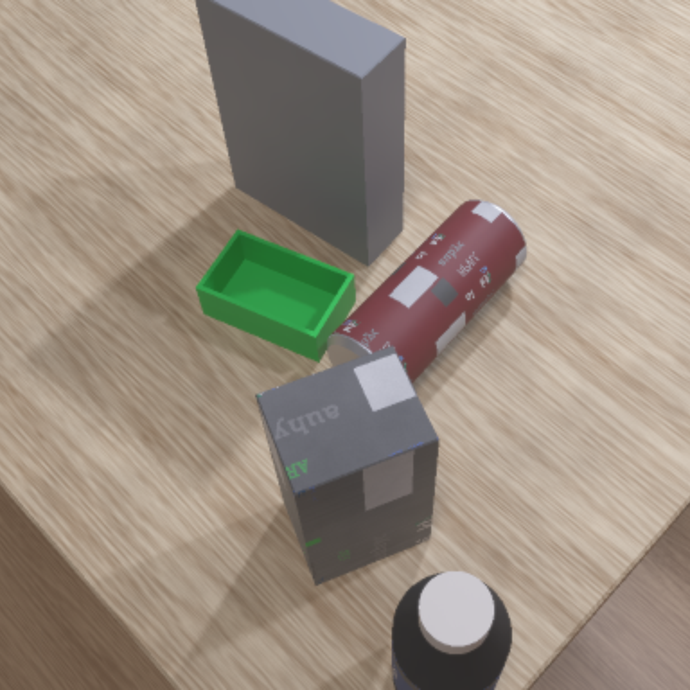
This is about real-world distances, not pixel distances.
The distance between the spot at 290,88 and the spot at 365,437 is 8.5 inches.
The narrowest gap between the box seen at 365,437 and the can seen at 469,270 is 1.0 inches.
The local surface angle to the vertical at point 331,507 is 0 deg.
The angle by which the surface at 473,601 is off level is 0 deg.
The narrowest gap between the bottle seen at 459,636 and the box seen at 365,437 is 1.6 inches.
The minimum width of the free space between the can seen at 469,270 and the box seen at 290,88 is 1.2 inches.
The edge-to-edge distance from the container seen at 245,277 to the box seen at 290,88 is 1.1 inches.
